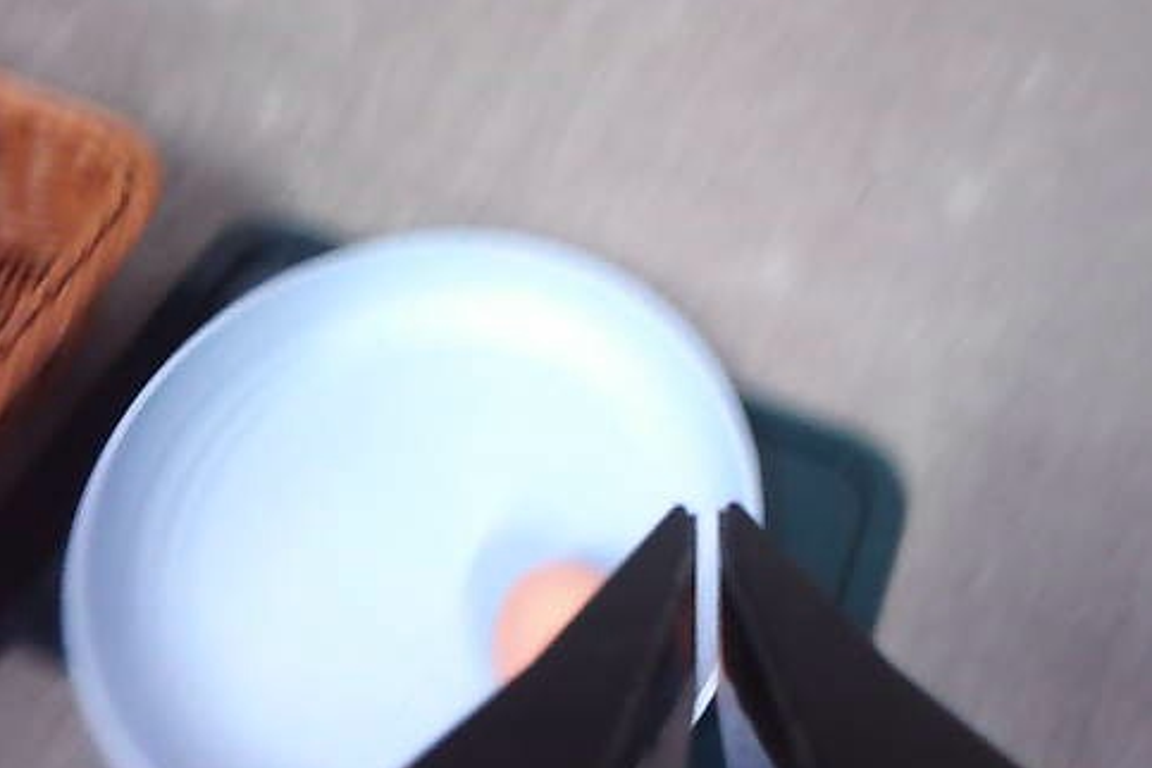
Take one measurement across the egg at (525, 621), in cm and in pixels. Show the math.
Physical span: about 3.7 cm
Opposite edges: (494, 656), (579, 562)
Span in the image = sqrt((579 - 494)^2 + (656 - 562)^2) = 127 px
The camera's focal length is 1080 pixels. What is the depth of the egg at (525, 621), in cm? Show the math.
Depth = focal length * physical span / span in the image = 1080 * 3.7 / 127 = 31.5 cm
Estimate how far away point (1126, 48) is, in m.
0.508
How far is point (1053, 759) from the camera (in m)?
0.328
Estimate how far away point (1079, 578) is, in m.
0.360
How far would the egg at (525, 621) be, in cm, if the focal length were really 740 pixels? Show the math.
Depth = focal length * physical span / span in the image = 740 * 3.7 / 127 = 21.6 cm
